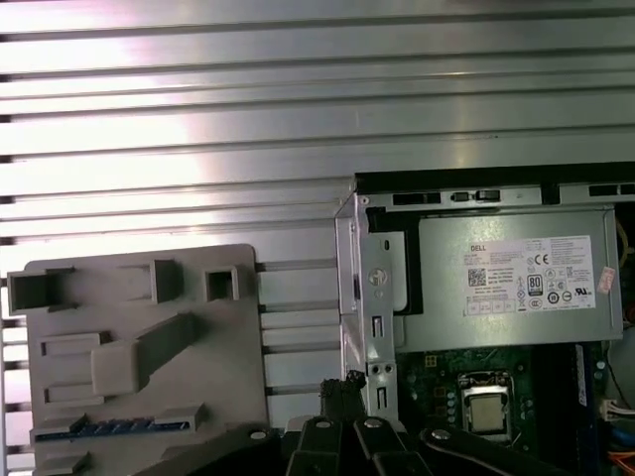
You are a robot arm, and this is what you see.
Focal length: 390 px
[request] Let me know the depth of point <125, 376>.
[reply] 23.0 cm
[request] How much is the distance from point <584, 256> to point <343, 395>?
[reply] 17.4 cm
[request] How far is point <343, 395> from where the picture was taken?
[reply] 14.7 cm
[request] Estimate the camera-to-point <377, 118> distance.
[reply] 38.5 cm
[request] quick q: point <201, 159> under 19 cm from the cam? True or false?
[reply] false
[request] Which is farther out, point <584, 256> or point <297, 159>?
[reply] point <297, 159>
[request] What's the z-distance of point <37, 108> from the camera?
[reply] 38.1 cm
